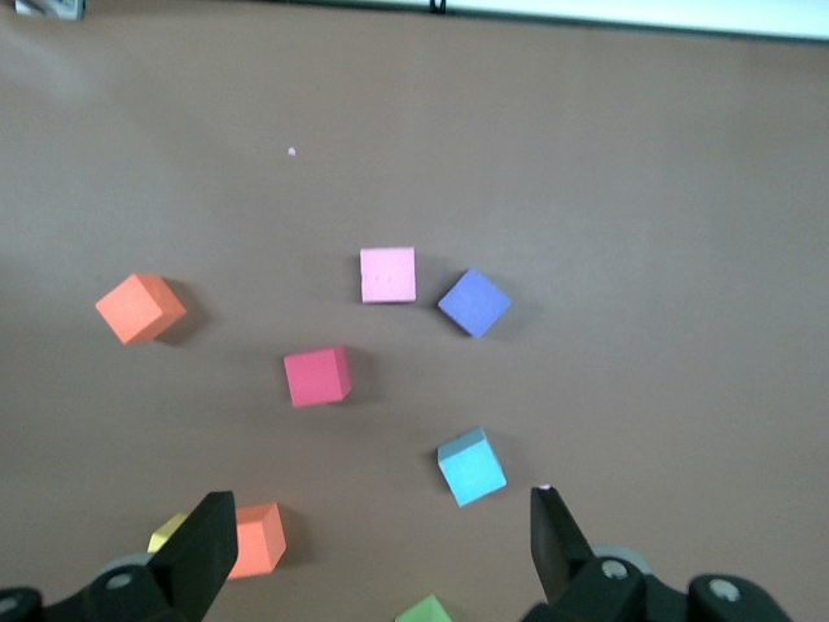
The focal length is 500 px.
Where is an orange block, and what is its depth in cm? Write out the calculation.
Position in the image: (143, 307)
Opposite edges: (113, 329), (169, 286)
Size in pixels = √((169 - 113)² + (329 - 286)²) = 71 px
Actual size ≈ 8.1 cm
Distance = focal length × actual size / size in pixels = 500 × 8.1 / 71 = 57.0 cm
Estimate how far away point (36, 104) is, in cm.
64.5
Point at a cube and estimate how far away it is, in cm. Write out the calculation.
Position in the image: (317, 372)
Opposite edges: (314, 351), (323, 403)
Size in pixels = √((323 - 314)² + (403 - 351)²) = 53 px
Actual size ≈ 6.1 cm
Distance = focal length × actual size / size in pixels = 500 × 6.1 / 53 = 57.5 cm
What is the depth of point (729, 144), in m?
0.602
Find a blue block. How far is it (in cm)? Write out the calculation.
Position in the image: (468, 460)
Opposite edges: (457, 439), (485, 495)
Size in pixels = √((485 - 457)² + (495 - 439)²) = 63 px
Actual size ≈ 7.0 cm
Distance = focal length × actual size / size in pixels = 500 × 7.0 / 63 = 55.6 cm
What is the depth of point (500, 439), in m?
0.627
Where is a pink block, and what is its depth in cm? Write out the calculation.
Position in the image: (386, 268)
Opposite edges: (387, 247), (389, 301)
Size in pixels = √((389 - 387)² + (301 - 247)²) = 54 px
Actual size ≈ 6.0 cm
Distance = focal length × actual size / size in pixels = 500 × 6.0 / 54 = 55.6 cm
